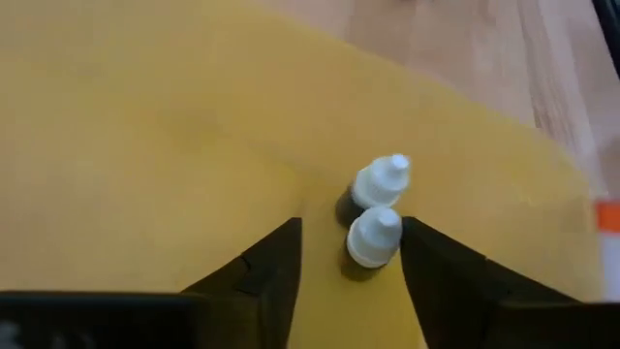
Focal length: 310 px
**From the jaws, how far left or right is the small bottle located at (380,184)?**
right: 15 millimetres

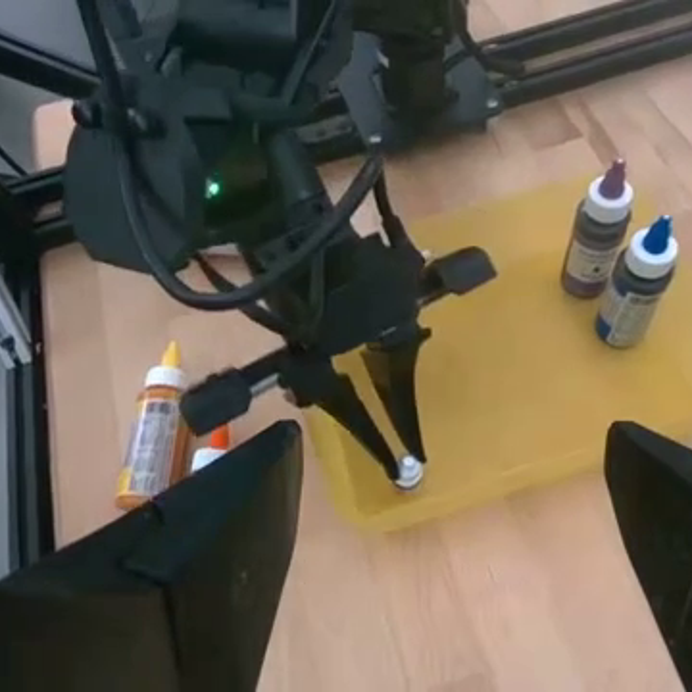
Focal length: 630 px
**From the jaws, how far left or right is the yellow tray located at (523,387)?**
right: 67 millimetres

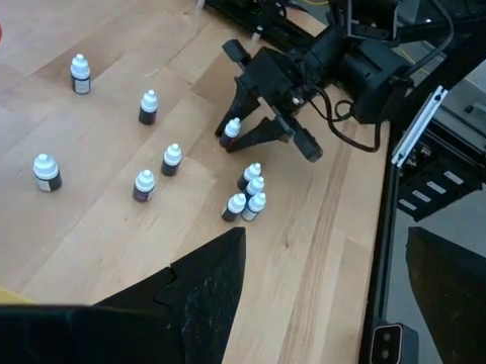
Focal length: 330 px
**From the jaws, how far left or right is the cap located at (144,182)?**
left: 150 millimetres

